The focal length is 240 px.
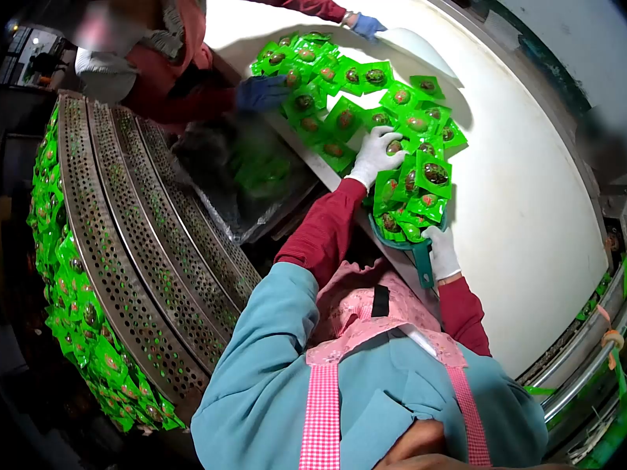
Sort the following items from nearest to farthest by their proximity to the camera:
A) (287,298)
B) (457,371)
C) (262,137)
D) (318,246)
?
(457,371), (287,298), (318,246), (262,137)

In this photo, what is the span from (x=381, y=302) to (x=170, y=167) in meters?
0.880

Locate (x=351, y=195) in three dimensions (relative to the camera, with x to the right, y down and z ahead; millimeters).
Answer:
(68, -72, 428)

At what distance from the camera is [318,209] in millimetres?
418

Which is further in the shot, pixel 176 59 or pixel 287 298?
pixel 176 59

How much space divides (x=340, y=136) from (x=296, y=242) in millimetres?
312

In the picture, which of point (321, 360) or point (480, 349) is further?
point (480, 349)

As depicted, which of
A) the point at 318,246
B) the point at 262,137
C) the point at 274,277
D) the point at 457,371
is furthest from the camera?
the point at 262,137

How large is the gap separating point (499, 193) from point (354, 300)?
432 mm

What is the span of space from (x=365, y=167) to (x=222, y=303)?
54.4cm

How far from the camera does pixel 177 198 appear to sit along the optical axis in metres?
0.763

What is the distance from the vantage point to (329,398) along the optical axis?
0.185 meters

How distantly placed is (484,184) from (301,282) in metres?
0.486

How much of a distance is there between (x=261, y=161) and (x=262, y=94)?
29.3 cm

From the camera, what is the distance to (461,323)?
1.128 ft

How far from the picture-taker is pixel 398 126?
1.552 ft

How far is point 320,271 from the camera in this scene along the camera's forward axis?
0.385m

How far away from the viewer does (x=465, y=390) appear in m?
0.175

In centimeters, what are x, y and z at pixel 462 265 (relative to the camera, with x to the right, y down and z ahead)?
(37.6, 8.0, 52.2)

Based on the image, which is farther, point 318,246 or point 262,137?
point 262,137

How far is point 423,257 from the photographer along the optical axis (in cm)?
42.7

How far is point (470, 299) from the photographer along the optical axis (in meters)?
0.363

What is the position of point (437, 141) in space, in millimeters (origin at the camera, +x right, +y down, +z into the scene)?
(274, -206, 449)
